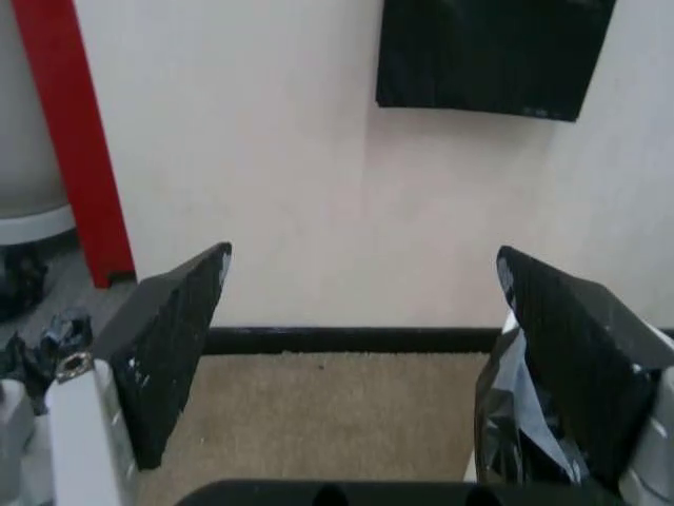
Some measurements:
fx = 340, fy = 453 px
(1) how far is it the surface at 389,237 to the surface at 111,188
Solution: About 55.4 cm apart.
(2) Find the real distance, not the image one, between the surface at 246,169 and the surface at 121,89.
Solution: Best guess: 18.8 cm.
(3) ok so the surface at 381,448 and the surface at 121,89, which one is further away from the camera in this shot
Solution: The surface at 381,448 sits farther back.
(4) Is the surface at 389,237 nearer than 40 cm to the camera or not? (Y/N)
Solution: N
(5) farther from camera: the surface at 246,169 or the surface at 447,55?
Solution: My answer is the surface at 246,169.
